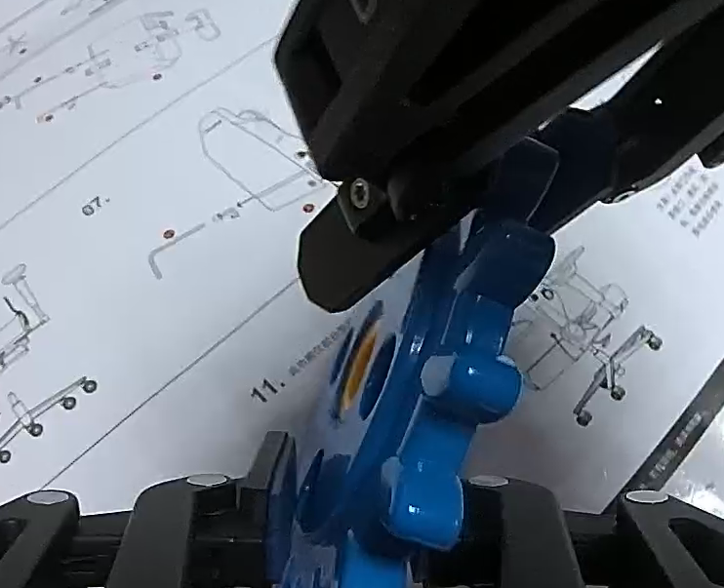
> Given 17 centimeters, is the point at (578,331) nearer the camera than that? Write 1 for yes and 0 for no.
0
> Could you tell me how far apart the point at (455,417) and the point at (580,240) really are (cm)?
That's roughly 17 centimeters.
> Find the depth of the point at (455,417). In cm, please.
Roughly 10 centimeters.
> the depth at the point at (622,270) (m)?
The camera is 0.24 meters from the point at (622,270).
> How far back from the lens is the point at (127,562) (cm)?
I'd say 8 centimeters.
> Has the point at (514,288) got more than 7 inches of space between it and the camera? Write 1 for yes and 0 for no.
0
